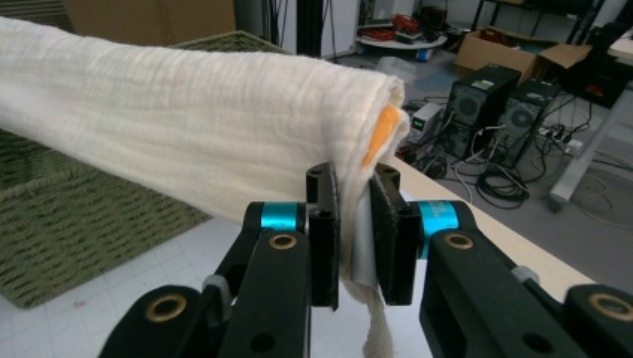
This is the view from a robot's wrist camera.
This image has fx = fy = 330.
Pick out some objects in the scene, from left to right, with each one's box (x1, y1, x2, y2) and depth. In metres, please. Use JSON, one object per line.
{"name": "green woven basket", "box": [0, 131, 209, 307], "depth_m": 0.264}
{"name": "green woven basket", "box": [173, 31, 288, 54], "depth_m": 0.547}
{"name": "black cable", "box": [269, 0, 279, 45], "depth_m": 1.166}
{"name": "black cable", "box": [412, 154, 446, 179], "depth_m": 1.515}
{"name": "black computer tower", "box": [439, 64, 521, 158], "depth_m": 1.425}
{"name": "cardboard box", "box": [455, 28, 591, 82], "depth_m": 2.005}
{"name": "black cable", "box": [475, 167, 530, 210], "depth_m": 1.439}
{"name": "black computer tower", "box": [490, 79, 560, 169], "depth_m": 1.393}

